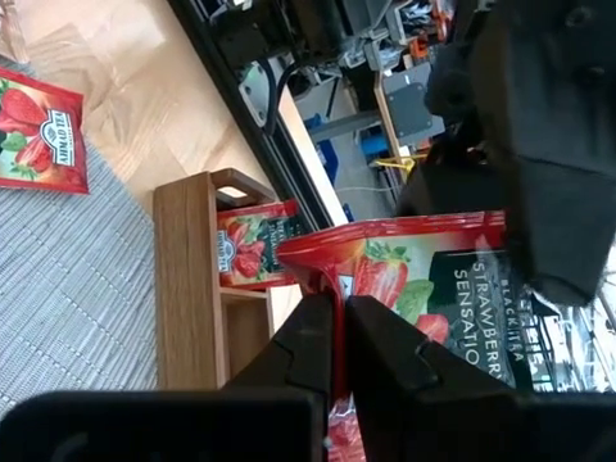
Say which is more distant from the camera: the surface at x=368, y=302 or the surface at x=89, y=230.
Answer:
the surface at x=89, y=230
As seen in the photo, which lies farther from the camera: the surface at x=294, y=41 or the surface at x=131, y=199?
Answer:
the surface at x=294, y=41
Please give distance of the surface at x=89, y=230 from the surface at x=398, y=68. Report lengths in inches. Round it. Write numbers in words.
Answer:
seventy-nine inches
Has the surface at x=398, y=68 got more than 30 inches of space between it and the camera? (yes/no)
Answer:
yes
